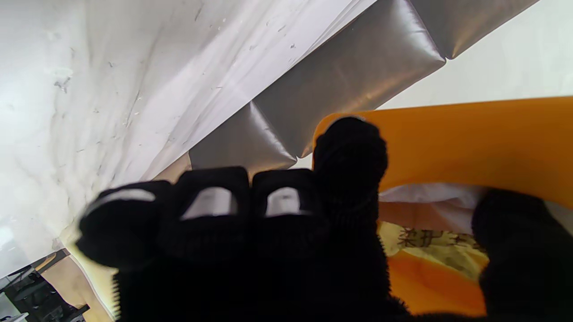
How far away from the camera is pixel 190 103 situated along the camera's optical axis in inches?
14.45

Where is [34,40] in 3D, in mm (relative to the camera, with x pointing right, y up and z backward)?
(-146, 71, -139)

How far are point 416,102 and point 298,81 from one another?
0.264 meters

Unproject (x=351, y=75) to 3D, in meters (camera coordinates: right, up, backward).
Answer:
(0.146, 0.190, -0.538)

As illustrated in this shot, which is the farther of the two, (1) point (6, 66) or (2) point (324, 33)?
(2) point (324, 33)

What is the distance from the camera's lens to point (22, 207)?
0.306m

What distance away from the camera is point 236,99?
0.490 metres

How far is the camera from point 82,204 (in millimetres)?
447

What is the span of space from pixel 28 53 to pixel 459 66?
0.655 meters

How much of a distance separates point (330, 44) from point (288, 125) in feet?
0.654

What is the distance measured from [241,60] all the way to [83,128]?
207mm

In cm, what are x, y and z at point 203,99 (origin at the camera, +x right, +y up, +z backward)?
(-12.7, 9.7, -37.8)

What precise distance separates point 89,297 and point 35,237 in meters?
0.373

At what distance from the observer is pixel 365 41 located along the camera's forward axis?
52.7 centimetres

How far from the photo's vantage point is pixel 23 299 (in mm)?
2724

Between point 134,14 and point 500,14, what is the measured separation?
0.667 m

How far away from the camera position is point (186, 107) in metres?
0.365

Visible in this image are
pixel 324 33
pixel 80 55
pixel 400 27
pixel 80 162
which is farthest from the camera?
pixel 400 27

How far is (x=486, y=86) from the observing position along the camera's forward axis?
51.0 cm

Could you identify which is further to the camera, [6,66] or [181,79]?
[181,79]

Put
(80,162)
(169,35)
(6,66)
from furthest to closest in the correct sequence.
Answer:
(80,162)
(169,35)
(6,66)

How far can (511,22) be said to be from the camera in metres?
0.495
